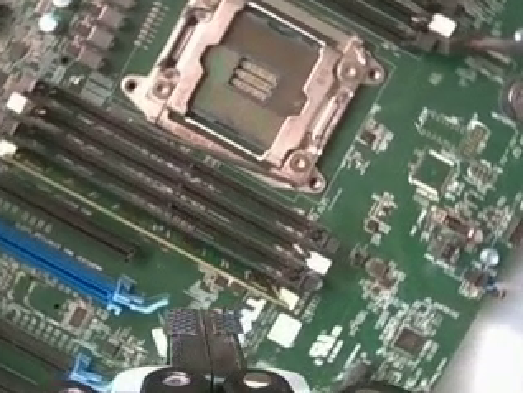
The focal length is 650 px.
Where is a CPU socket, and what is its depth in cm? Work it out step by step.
Pixel: (253, 83)
Opposite edges: (170, 37), (337, 123)
Span in the image = sqrt((337 - 170)^2 + (123 - 37)^2) = 188 px
Real span: about 8.4 cm
Distance from the camera = focal length * real span / span in the image = 650 * 8.4 / 188 = 29.0 cm
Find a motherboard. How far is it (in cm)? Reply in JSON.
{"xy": [187, 88], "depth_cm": 29.0}
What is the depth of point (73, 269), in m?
0.291
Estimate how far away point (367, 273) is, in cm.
29.9
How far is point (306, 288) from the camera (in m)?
0.280
